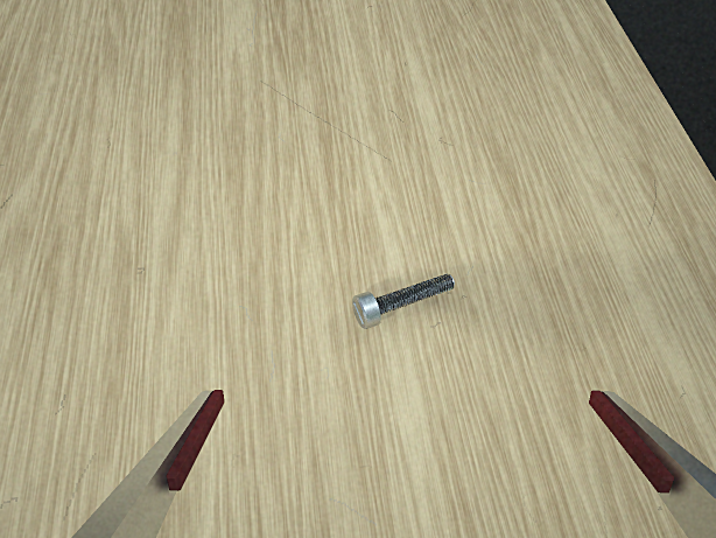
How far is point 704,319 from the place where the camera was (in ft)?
0.70

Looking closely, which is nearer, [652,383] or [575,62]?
[652,383]

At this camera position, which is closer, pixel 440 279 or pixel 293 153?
pixel 440 279

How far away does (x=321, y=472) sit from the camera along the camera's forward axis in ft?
0.51

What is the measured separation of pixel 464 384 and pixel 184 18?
25.9cm

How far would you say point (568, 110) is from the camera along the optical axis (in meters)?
0.27

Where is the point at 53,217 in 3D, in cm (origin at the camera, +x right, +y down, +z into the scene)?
(-13.3, -2.2, 18.0)

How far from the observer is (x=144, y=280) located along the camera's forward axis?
0.17 m

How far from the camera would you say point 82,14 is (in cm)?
23.4

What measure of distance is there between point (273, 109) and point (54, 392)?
166 millimetres

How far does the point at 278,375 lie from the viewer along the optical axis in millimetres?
168

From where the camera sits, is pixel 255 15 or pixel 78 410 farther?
pixel 255 15

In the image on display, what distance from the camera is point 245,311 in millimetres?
177

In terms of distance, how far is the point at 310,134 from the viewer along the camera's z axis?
22.4cm

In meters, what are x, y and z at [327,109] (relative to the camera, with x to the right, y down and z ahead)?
(-0.017, -0.091, 0.234)

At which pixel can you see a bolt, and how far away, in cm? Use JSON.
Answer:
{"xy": [373, 307], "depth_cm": 17.1}

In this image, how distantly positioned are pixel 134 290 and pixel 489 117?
218 mm

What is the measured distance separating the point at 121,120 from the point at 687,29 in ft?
9.46
